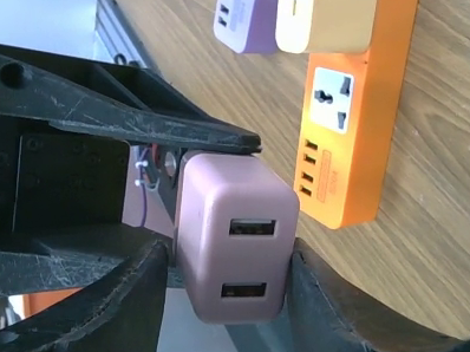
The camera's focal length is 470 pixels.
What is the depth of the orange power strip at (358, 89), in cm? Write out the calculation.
Actual span: about 5.7 cm
Endpoints: (306, 82), (399, 95)
Span in pixels = sqrt((399 - 306)^2 + (95 - 82)^2) = 94 px
Distance from the camera = focal length * actual span / span in pixels = 470 * 5.7 / 94 = 28.5 cm
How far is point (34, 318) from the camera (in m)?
0.086
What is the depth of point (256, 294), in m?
0.130
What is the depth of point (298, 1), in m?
0.223
